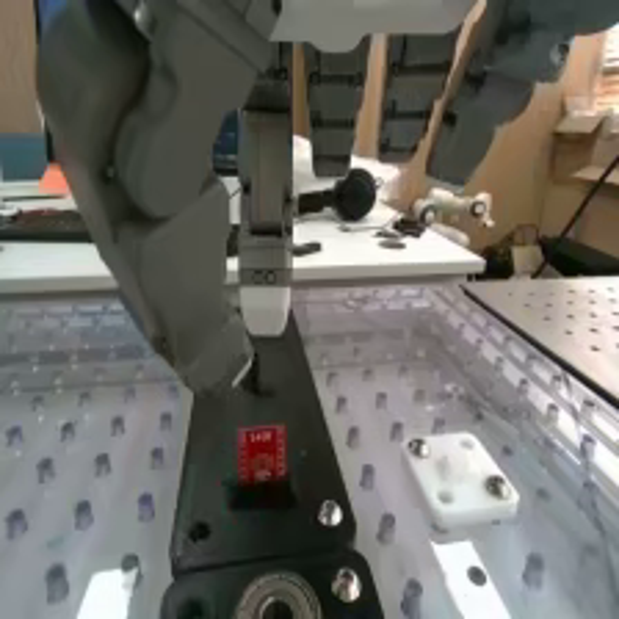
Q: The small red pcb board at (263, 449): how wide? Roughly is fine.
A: 2 centimeters
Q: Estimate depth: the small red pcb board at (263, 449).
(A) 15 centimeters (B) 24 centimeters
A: (A)
